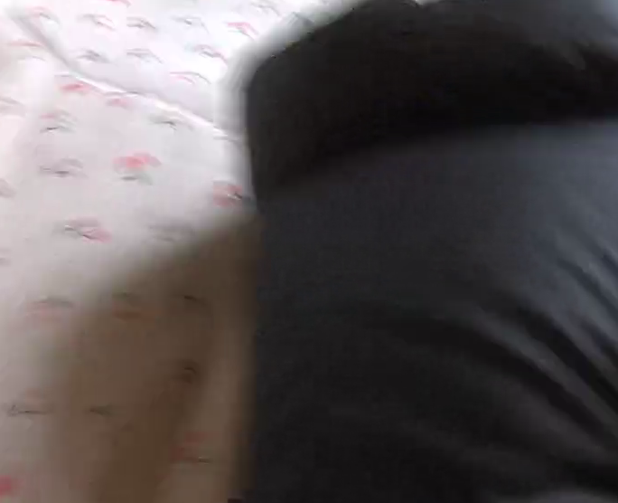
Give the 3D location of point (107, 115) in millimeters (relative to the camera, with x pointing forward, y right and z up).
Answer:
(270, -106, 72)

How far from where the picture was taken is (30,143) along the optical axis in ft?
0.80

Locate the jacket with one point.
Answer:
(532, 330)

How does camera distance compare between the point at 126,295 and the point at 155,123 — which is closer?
the point at 126,295

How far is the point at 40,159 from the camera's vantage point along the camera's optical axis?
240 millimetres

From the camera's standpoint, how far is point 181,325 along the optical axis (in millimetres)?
218

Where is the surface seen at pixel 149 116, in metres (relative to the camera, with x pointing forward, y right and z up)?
(0.280, -0.086, 0.072)

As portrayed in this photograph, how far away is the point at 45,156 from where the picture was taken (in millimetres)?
242

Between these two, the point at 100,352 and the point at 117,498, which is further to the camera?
the point at 100,352

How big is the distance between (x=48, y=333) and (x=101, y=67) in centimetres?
16.0

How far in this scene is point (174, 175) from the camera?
0.26 meters

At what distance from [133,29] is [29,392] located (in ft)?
0.74

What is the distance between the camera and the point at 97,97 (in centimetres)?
27.5

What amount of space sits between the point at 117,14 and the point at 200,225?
0.17 meters

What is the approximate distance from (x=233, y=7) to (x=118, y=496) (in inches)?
12.49

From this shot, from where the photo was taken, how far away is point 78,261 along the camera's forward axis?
0.22 meters

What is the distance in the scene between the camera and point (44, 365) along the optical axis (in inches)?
7.53

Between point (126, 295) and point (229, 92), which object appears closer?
point (126, 295)
